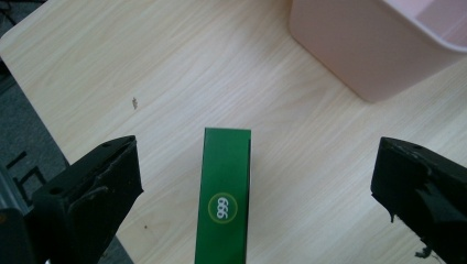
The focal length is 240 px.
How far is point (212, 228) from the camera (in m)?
0.132
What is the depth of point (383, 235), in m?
0.251
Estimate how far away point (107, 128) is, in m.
0.302
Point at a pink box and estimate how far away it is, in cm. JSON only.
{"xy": [384, 42], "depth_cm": 18.7}
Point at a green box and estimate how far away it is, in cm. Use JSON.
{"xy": [223, 211], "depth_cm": 13.3}
